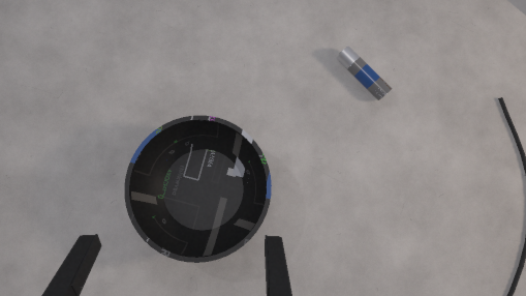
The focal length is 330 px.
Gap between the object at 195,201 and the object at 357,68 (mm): 139 millimeters
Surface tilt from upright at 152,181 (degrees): 36°
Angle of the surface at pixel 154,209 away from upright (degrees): 35°
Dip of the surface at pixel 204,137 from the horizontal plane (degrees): 57°
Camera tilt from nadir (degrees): 11°
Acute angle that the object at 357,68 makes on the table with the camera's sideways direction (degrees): 47°
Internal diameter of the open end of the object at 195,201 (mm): 120 millimeters
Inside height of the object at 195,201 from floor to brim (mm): 45 millimeters
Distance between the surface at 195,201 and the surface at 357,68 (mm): 217 millimeters
